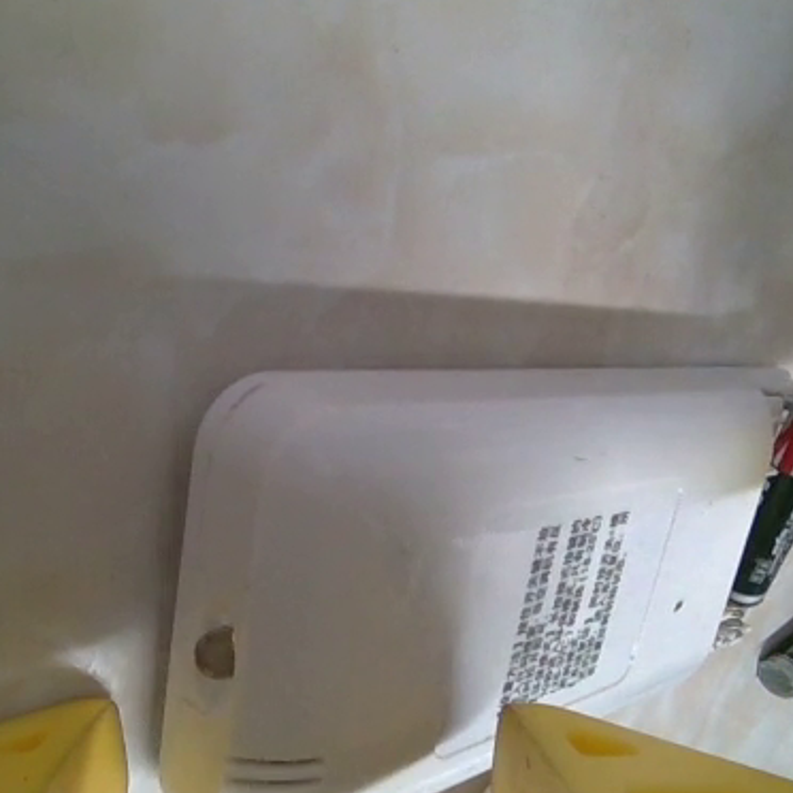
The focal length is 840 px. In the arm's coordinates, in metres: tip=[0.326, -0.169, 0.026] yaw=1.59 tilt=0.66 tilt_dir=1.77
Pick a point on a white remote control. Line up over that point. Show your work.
White remote control: pixel (423, 578)
Spot straight below the gripper: (308, 741)
Gap right in the image: about 0.010 m
Gap up in the image: about 0.021 m
Image right, in the arm's axes = (cos(yaw), sin(yaw)) = (cos(1.59), sin(1.59)) = (-0.019, 1.000)
Image up, in the arm's axes = (-sin(yaw), cos(yaw)) = (-1.000, -0.019)
Move = gap right * image right + gap up * image up = 0.010 * (-0.019, 1.000) + 0.021 * (-1.000, -0.019) = (-0.021, 0.010) m
Goal = tip + move = (0.326, -0.169) + (-0.021, 0.010) = (0.305, -0.159) m
Distance to move = sqrt((-0.021)^2 + 0.010^2) = 0.023 m
Already lined up (within 0.02 m)? 0.023 >= 0.02, so no
